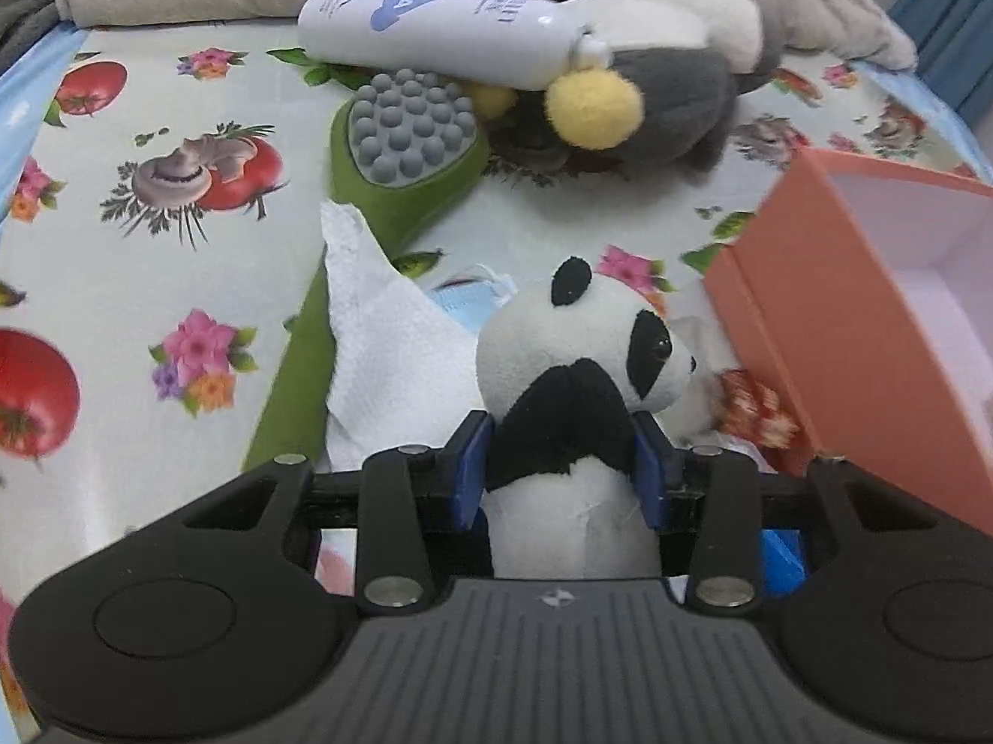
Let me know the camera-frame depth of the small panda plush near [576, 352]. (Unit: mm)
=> approximately 142 millimeters
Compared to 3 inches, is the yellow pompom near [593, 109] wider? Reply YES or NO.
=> NO
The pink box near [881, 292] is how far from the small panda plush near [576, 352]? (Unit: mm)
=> approximately 178 millimeters
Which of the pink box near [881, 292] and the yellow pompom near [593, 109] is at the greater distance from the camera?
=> the yellow pompom
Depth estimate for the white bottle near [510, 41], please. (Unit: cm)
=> approximately 30.4 centimeters
